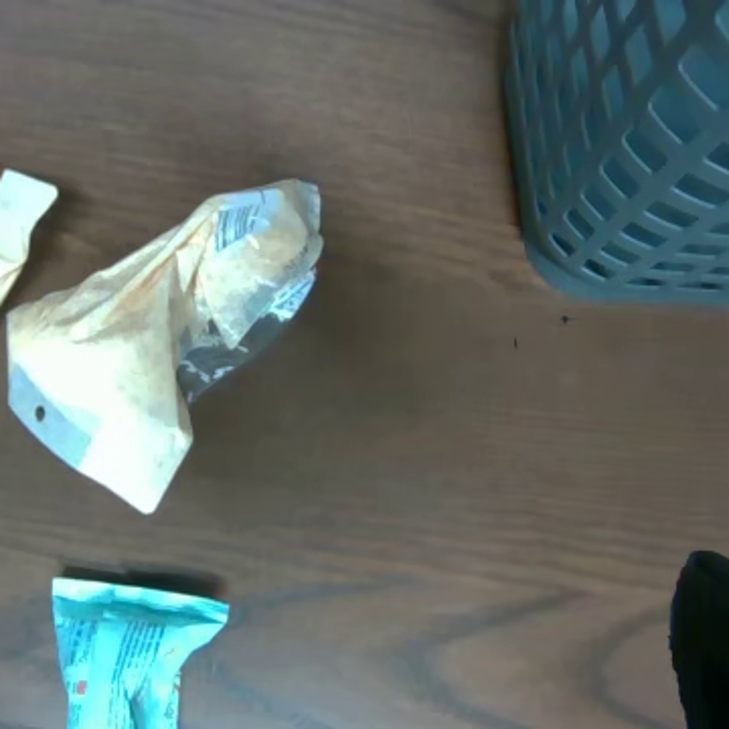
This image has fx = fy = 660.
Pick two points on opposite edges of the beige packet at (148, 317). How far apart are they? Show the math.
True span ~ 17.1 cm
Edge pixels: (52, 452), (239, 192)
Span in the image = sqrt((239 - 52)**2 + (452 - 192)**2) = 320 px
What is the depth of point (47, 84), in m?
0.43
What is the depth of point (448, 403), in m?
0.38
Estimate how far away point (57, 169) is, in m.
0.41
